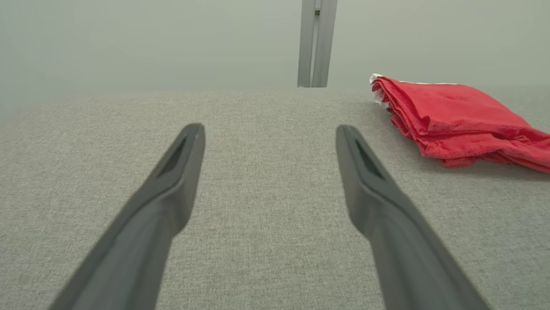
(1) What distance is pixel (443,150) from the camera at? A rough figure will do.
Solution: approx. 316 mm
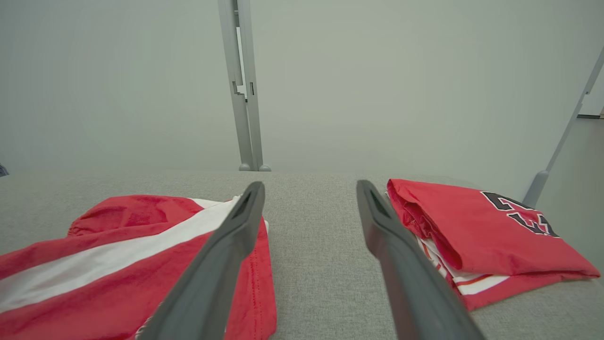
(2) What distance is pixel (391,98) from the camera at? A rough figure will do.
Solution: approx. 662 mm
